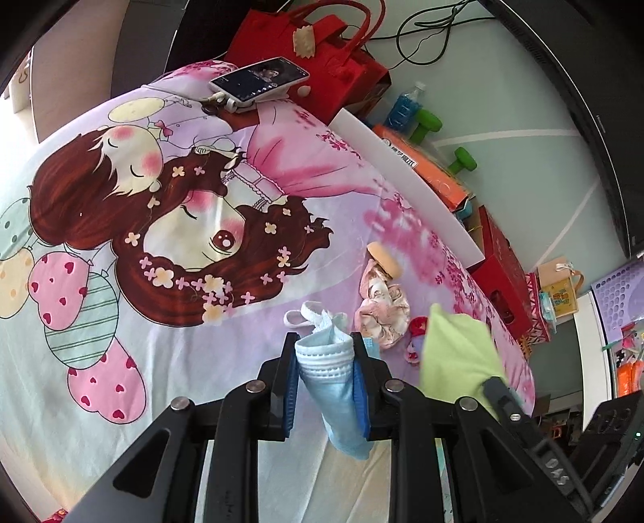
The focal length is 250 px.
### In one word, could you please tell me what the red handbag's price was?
Unknown

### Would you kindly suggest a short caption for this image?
Gripper lifting a blue face mask

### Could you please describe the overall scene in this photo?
A black gripper is holding a light blue face mask above a bed covered with a cartoon-print sheet showing long-haired figures and pink blossoms. A phone, a scrunchie and a lime-colored cloth lie on the bed. Beyond its edge are a red handbag, a blue bottle, boxes and other household items.

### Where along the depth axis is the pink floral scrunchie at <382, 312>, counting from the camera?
Approx. 9.0 inches.

